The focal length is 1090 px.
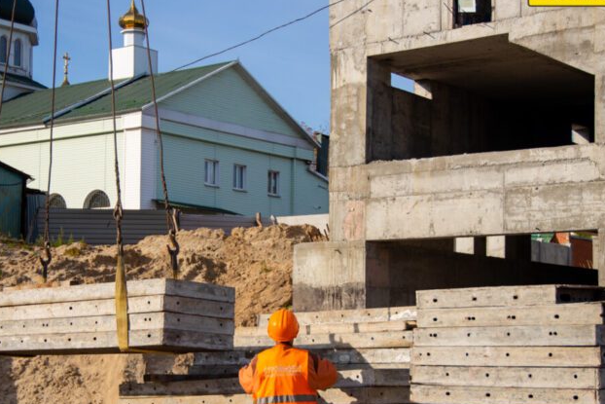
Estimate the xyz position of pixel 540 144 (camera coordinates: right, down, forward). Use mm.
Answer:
(5340, -1280, 25038)

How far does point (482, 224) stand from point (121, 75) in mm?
31379

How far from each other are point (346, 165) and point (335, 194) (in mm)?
554

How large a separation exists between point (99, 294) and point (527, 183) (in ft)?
32.3

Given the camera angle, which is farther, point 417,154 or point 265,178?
point 265,178

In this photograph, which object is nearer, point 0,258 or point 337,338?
point 337,338

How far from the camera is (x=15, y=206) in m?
32.7

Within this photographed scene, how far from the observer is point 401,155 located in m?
20.3

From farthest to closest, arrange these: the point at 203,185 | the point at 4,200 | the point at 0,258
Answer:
the point at 203,185 > the point at 4,200 > the point at 0,258

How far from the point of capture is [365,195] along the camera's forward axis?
18.9m

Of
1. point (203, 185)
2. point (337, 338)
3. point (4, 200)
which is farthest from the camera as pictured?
point (203, 185)

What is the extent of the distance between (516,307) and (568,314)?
1.27 feet

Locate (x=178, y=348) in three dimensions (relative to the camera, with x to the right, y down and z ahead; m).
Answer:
(-0.98, 1.15, 8.58)

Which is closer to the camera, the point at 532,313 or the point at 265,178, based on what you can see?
the point at 532,313

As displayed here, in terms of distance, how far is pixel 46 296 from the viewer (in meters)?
9.22

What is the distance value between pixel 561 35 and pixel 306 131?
93.0ft

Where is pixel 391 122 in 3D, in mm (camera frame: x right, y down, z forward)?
(1608, -1440, 20060)

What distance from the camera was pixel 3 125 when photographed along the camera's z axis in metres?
41.0

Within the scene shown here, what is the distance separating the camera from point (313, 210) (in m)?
45.2

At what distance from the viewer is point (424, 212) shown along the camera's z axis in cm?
1818

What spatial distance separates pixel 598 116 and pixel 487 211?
222 centimetres

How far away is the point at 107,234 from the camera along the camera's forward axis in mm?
31217

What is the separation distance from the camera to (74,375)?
18764 millimetres
